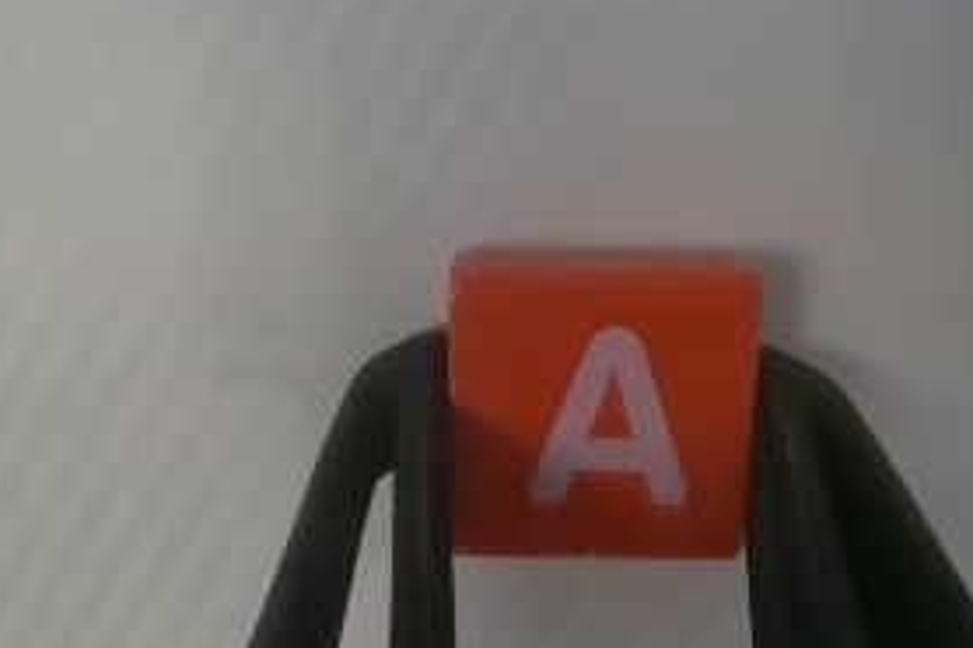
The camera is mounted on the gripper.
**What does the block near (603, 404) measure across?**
roughly 3.0 cm

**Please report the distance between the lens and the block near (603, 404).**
roughly 11.2 cm

